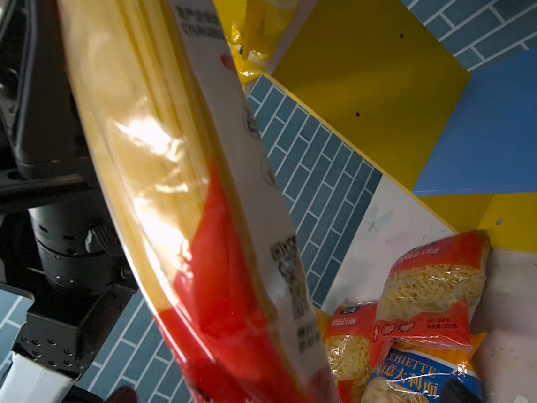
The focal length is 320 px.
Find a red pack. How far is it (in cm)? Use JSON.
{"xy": [436, 279], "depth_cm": 45.4}
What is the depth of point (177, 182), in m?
0.085
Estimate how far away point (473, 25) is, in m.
0.536
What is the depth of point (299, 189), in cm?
85.3
